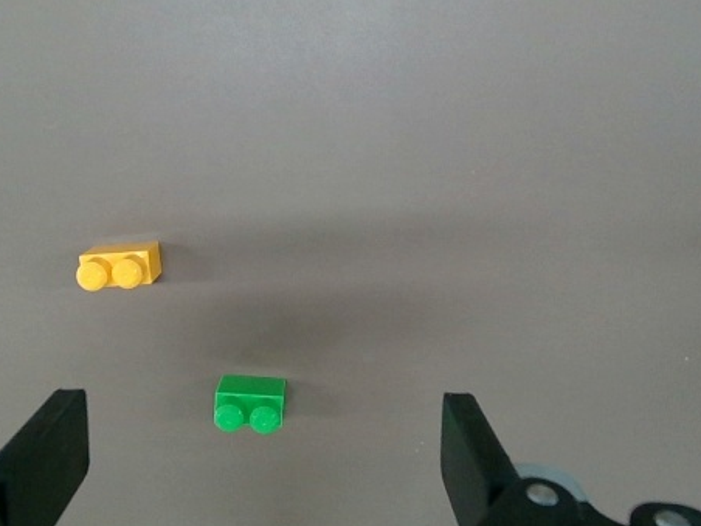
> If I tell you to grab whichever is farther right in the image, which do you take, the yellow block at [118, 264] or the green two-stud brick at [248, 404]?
the green two-stud brick
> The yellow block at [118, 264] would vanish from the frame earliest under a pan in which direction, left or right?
right
